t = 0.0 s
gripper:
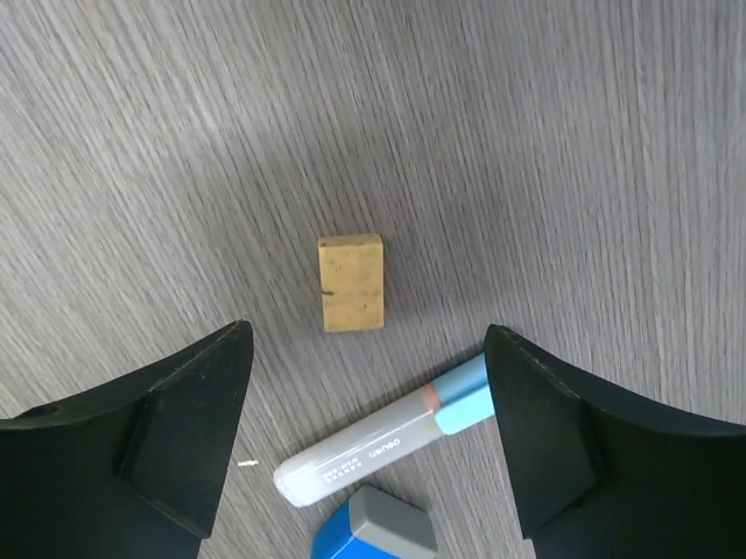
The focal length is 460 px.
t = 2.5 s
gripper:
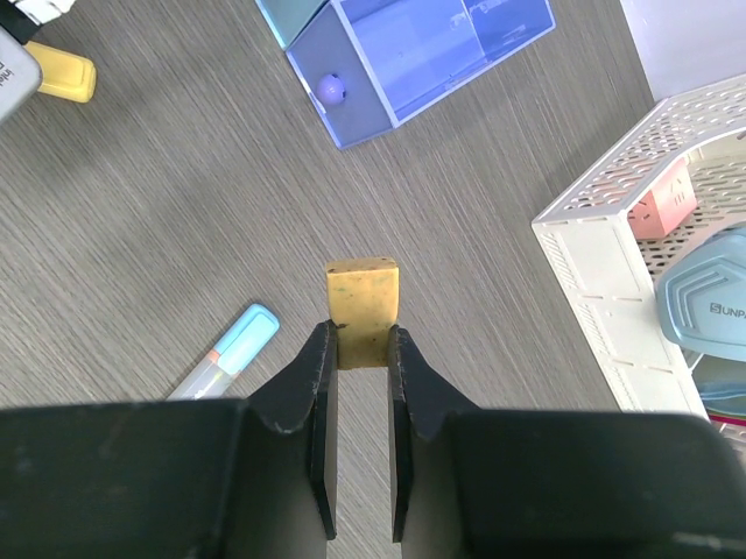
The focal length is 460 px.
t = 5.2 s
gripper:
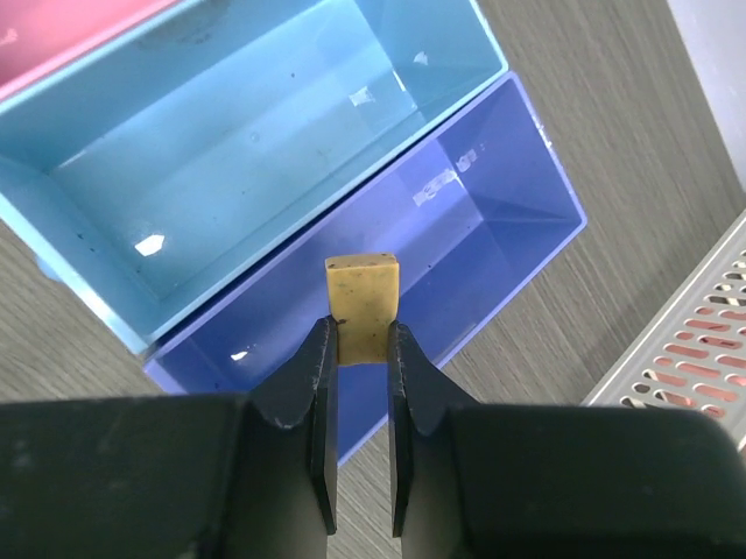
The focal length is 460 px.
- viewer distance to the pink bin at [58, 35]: 7.0 in.
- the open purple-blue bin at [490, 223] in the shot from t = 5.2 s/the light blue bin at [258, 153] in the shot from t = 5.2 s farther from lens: The open purple-blue bin.
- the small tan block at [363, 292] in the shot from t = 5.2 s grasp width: 0.8 in.
